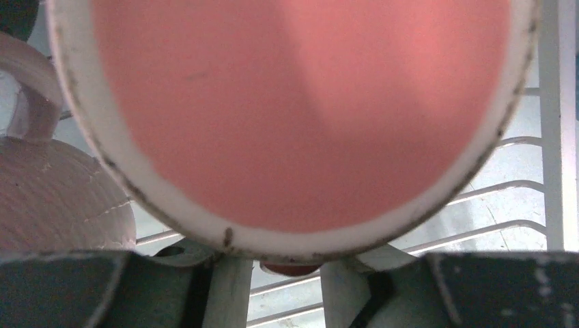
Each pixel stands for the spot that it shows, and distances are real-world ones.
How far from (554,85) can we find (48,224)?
19.5cm

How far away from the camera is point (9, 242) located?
0.080 meters

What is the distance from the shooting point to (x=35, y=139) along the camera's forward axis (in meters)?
0.119

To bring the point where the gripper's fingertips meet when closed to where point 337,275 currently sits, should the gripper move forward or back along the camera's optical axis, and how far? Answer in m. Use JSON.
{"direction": "back", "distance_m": 0.074}

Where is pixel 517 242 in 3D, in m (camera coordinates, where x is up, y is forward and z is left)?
(-0.056, 0.211, -0.164)

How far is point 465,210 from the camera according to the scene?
20.3 centimetres

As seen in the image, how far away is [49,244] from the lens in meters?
0.091

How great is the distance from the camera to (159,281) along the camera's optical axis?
0.135 ft

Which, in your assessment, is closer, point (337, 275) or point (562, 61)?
point (337, 275)

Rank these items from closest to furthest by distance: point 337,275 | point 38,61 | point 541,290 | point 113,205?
point 541,290
point 337,275
point 38,61
point 113,205

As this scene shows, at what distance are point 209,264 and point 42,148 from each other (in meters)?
0.108

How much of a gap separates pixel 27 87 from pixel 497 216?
272 mm

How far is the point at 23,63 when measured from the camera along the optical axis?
0.336 feet

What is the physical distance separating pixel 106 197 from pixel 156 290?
111 mm

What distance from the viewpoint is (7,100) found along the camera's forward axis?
167mm

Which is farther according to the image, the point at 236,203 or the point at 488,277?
the point at 236,203

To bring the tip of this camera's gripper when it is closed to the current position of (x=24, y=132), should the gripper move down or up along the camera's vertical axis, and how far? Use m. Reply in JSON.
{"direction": "up", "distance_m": 0.031}

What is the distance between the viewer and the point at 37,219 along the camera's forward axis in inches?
3.61

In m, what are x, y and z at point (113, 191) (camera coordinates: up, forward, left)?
(-0.013, 0.139, 0.085)

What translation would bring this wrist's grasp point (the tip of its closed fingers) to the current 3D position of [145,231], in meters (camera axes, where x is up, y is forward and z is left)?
(-0.025, 0.037, 0.091)

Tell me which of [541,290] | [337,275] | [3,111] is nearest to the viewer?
[541,290]

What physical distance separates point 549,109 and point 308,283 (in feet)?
0.568

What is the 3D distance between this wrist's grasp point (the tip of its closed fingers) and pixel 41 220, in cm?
9.6

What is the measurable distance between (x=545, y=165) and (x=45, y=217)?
200 millimetres

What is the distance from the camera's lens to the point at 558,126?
0.122m

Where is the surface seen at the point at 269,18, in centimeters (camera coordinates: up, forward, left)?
(2.7, 5.4, 0.4)

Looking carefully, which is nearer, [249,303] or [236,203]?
[236,203]
